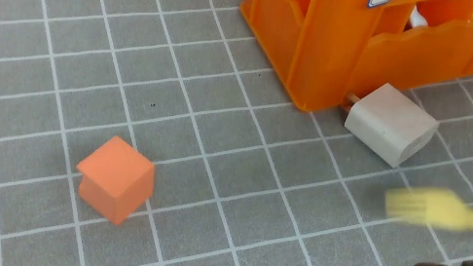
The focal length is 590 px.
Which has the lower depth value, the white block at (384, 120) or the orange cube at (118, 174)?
The orange cube
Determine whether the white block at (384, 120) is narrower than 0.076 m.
Yes
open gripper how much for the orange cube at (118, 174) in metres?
0.05 m
